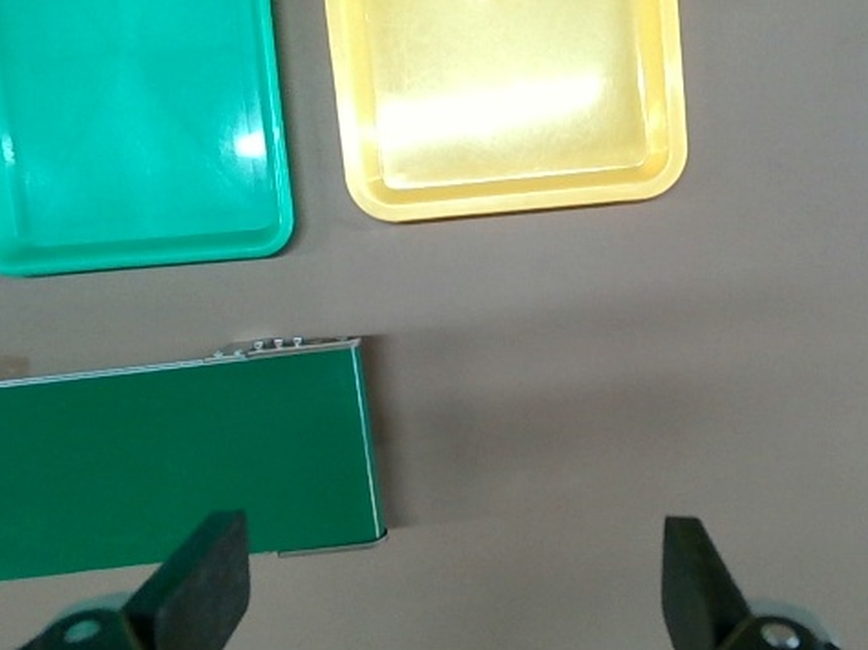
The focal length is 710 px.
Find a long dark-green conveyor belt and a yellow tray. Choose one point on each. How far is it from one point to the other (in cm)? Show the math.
Long dark-green conveyor belt: at (139, 466), depth ≈ 52.3 cm
Yellow tray: at (505, 17), depth ≈ 55.9 cm
Offset across the image ≈ 44.1 cm
Depth offset = 55.9 - 52.3 = 3.6 cm
Total distance = √(offset across the image² + depth offset²) = √(44.1² + 3.6²) = 44.2 cm
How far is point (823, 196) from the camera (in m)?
0.578
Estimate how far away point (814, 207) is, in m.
0.579
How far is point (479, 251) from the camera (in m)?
0.579
